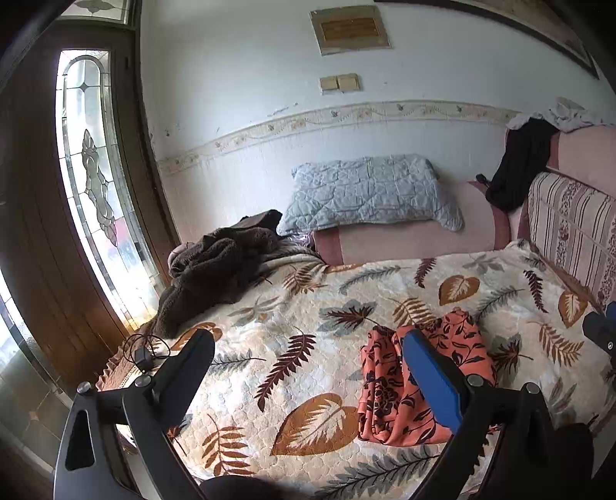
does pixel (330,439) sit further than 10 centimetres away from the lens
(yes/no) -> Yes.
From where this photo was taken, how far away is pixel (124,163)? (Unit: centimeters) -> Roughly 82 centimetres.
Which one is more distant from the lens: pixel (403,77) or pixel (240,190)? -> Pixel (240,190).
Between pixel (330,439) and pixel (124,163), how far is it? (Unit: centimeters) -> Roughly 132 centimetres.
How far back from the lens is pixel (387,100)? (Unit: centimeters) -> Roughly 79 centimetres.
